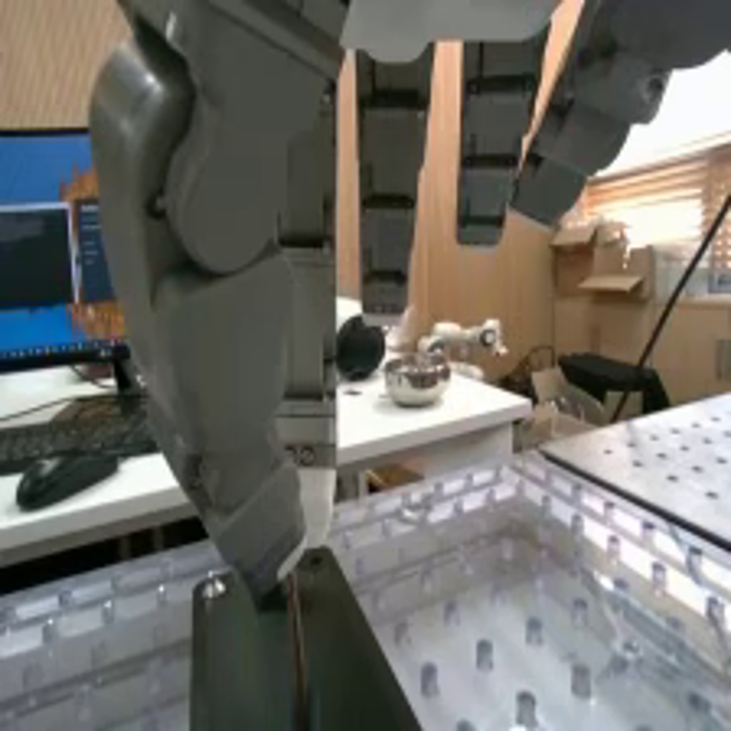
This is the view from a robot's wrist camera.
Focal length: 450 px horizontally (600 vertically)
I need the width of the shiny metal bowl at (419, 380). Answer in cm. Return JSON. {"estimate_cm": 10.3}
